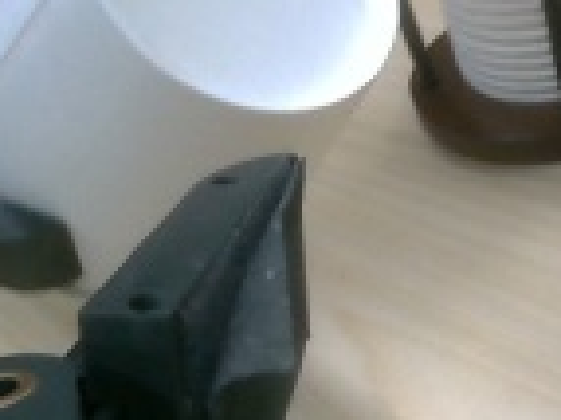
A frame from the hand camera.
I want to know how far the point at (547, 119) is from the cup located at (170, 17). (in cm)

17 cm

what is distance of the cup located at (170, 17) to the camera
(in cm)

13 cm

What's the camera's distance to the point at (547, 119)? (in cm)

27 cm

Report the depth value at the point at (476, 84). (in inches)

12 in

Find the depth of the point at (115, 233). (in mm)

168 mm

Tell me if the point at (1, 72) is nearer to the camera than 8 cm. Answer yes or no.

No

